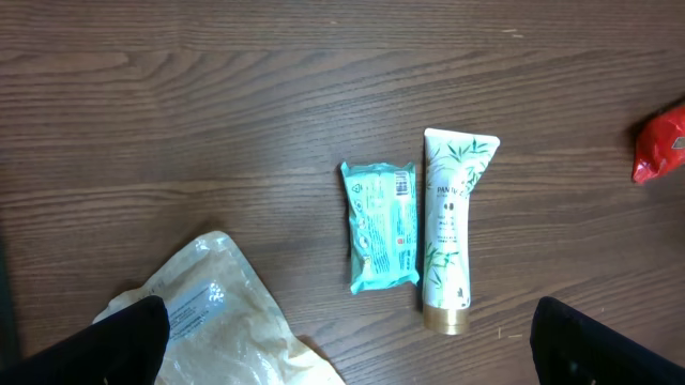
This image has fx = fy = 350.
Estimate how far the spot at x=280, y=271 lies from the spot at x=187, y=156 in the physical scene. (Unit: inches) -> 5.7 inches
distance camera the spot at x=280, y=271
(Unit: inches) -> 14.0 inches
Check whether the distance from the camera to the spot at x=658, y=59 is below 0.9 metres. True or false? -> true
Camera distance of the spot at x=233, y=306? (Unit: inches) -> 12.7 inches
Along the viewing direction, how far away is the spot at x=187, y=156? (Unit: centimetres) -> 33.3 centimetres
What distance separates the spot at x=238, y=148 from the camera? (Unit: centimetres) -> 34.3 centimetres
